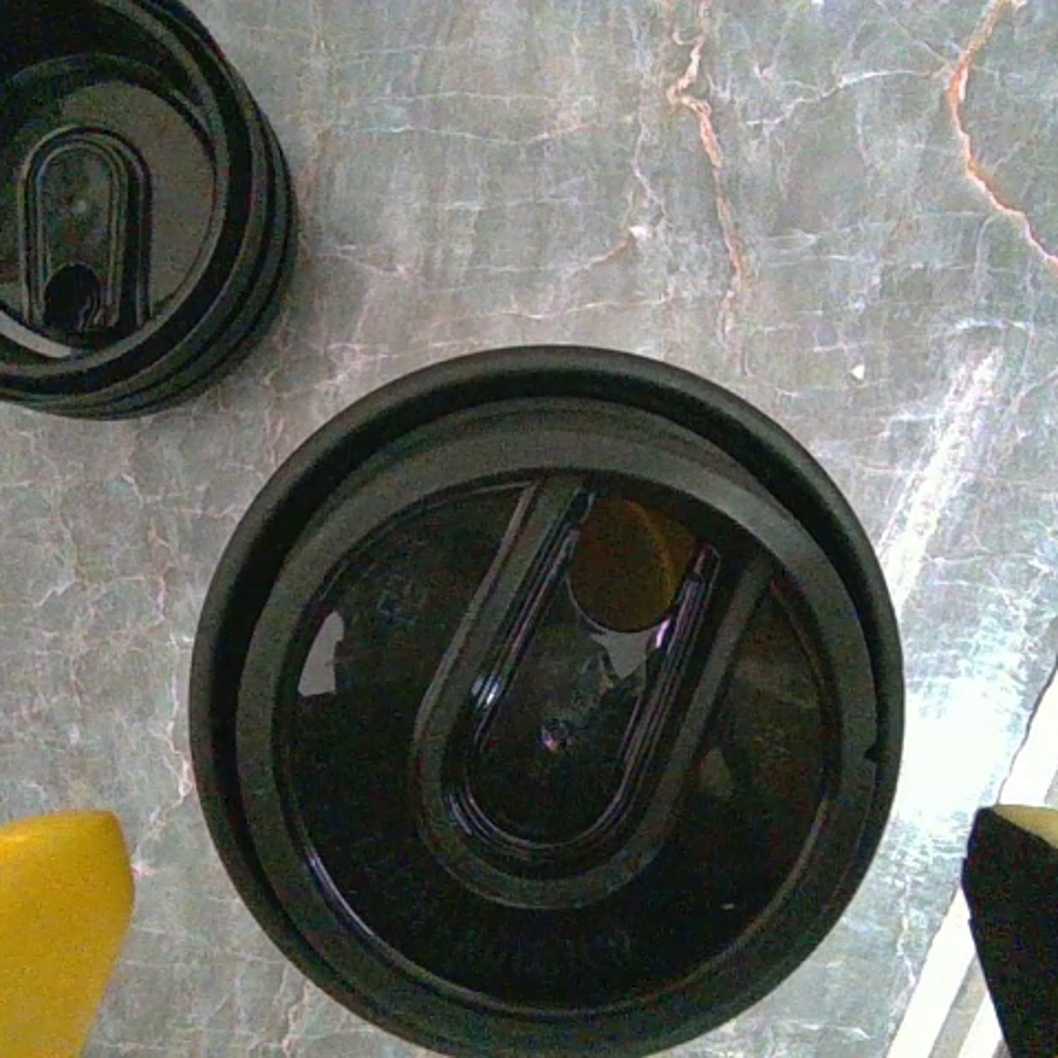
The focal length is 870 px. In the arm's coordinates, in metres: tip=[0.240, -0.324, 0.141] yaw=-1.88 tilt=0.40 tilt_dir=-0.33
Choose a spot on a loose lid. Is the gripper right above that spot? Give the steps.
Loose lid: pixel (62, 199)
Spot straight below the gripper: (538, 643)
Offset right in the image: about -0.101 m
Offset up in the image: about 0.104 m
Image right, in the arm's axes = (cos(yaw), sin(yaw)) = (cos(-1.88), sin(-1.88)) = (-0.304, -0.953)
Image up, in the arm's axes = (-sin(yaw), cos(yaw)) = (0.953, -0.304)
Move = offset right * image right + offset up * image up = -0.101 * (-0.304, -0.953) + 0.104 * (0.953, -0.304) = (0.130, 0.065) m
New position = tip + move = (0.240, -0.324) + (0.130, 0.065) = (0.370, -0.259) m
Distance to move = sqrt(0.130^2 + 0.065^2) = 0.145 m
Lined up (within 0.02 m)? 0.145 >= 0.02, so no
